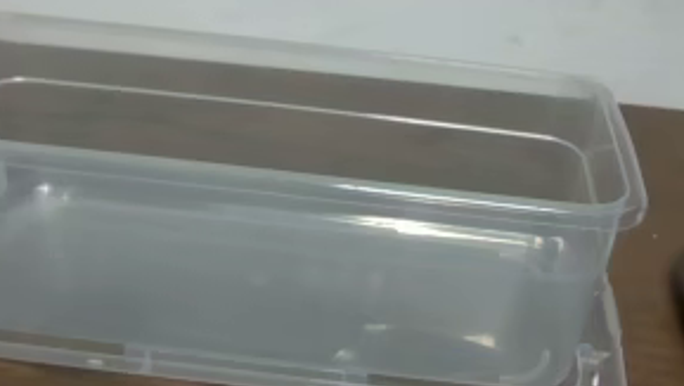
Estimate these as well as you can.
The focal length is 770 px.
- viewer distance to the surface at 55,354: 34 cm.
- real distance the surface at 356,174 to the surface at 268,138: 5 cm.
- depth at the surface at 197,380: 33 cm.
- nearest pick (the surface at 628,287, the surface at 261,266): The surface at 261,266.
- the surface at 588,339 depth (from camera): 35 cm.
